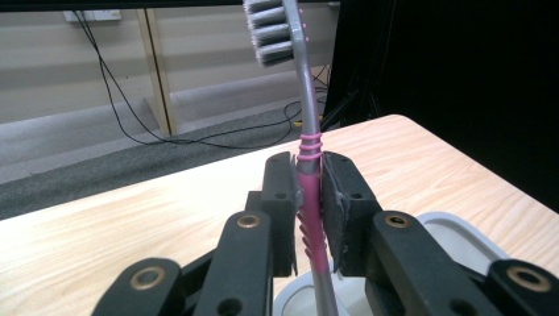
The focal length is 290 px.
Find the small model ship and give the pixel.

No small model ship visible.

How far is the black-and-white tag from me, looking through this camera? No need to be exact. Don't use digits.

No black-and-white tag in view.

Can the camera see the pink toothbrush right now? Yes or no?

Yes.

